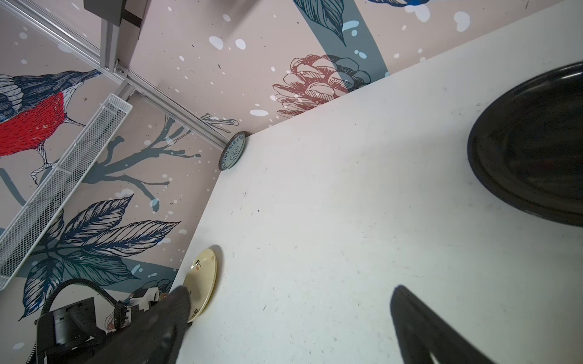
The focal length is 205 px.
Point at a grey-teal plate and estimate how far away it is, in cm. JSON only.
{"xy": [233, 151], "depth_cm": 72.6}
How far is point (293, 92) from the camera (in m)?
0.514
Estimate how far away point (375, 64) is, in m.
0.389
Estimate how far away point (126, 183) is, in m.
0.626
